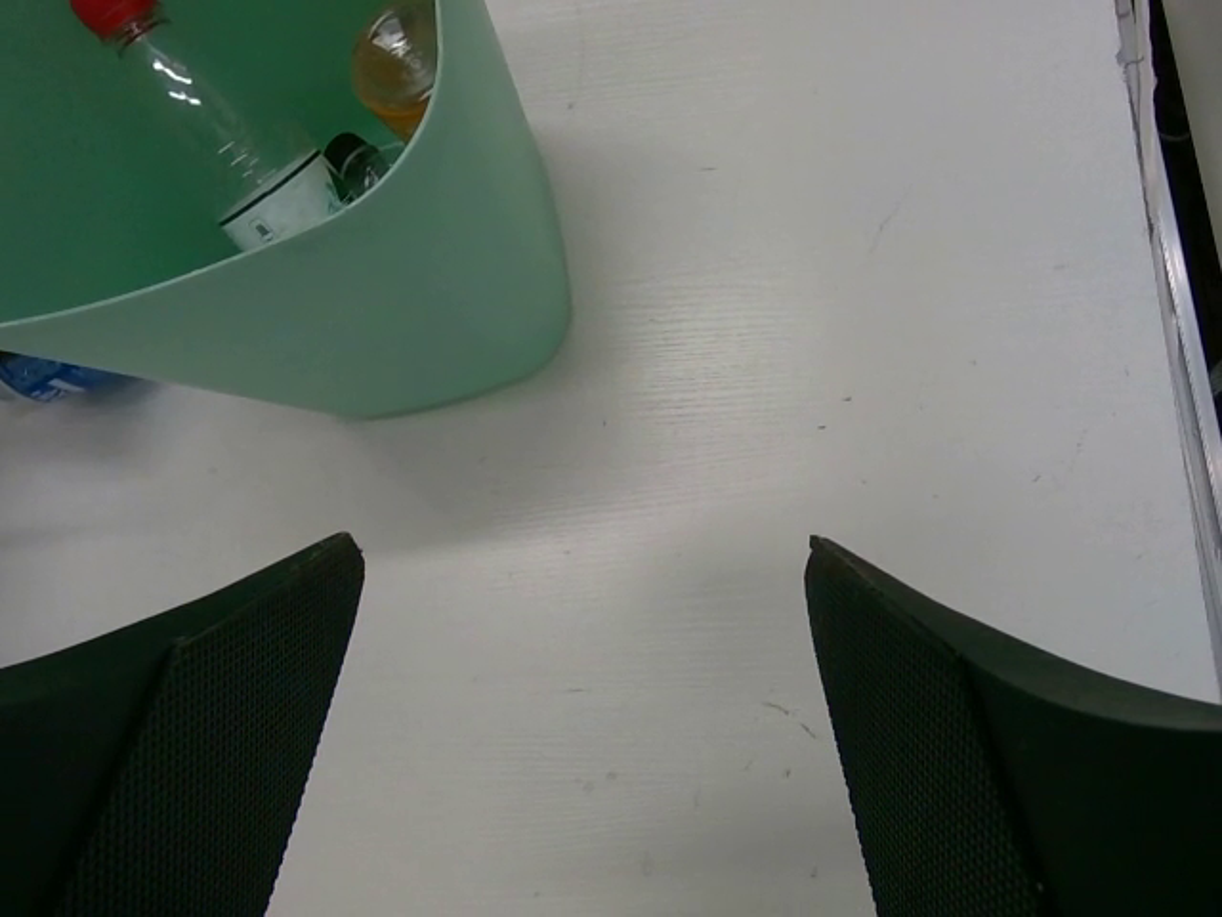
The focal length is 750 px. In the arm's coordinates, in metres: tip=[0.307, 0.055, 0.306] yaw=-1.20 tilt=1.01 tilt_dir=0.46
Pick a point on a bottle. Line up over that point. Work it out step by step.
Bottle: pixel (270, 176)
Spot straight below the gripper: (673, 555)
Gap right in the picture ≈ -0.179 m
Gap up in the picture ≈ 0.174 m
Picture right, in the arm's axes = (cos(yaw), sin(yaw)) = (cos(-1.20), sin(-1.20)) = (0.362, -0.932)
Picture up, in the arm's axes = (-sin(yaw), cos(yaw)) = (0.932, 0.362)
Move = gap right × picture right + gap up × picture up = -0.179 × (0.362, -0.932) + 0.174 × (0.932, 0.362) = (0.097, 0.230) m
Goal = tip + move = (0.307, 0.055) + (0.097, 0.230) = (0.404, 0.285) m
Distance to move = √(0.097² + 0.230²) = 0.250 m
Lined up before the move (within 0.02 m)? 0.250 ≥ 0.02, so no
